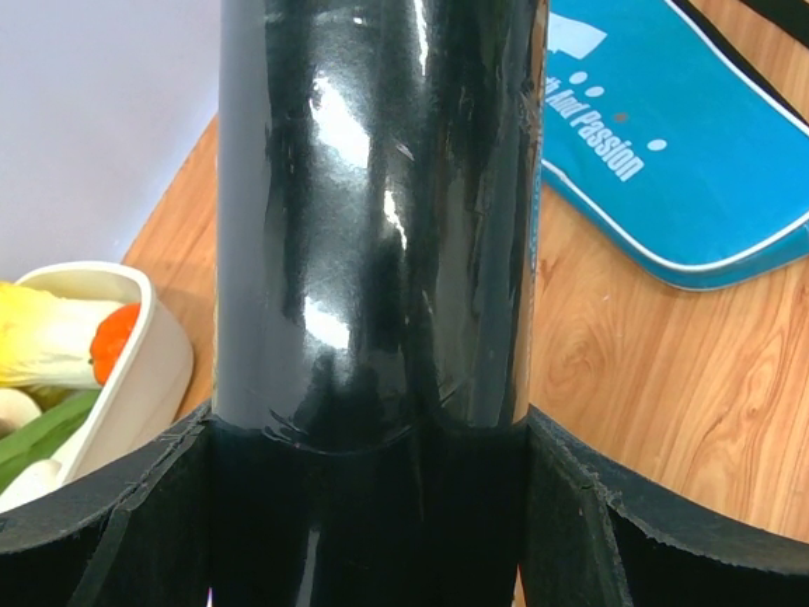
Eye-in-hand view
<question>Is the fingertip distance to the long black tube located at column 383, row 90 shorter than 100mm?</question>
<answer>yes</answer>
